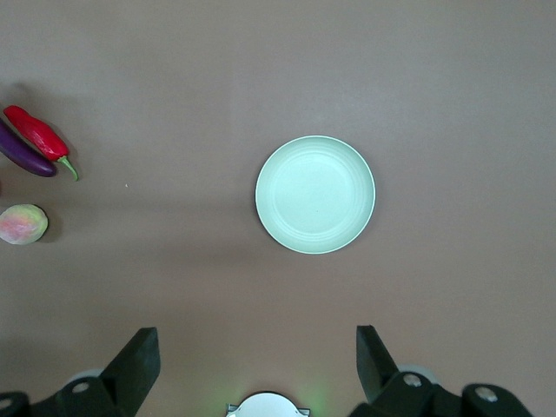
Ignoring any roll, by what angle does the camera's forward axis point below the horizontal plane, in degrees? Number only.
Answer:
80
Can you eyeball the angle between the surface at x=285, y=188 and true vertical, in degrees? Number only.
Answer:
87
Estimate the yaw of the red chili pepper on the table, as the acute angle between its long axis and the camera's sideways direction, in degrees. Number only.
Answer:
46
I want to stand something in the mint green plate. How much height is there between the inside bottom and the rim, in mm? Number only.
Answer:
15
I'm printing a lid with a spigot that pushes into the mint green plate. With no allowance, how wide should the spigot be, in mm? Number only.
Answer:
205
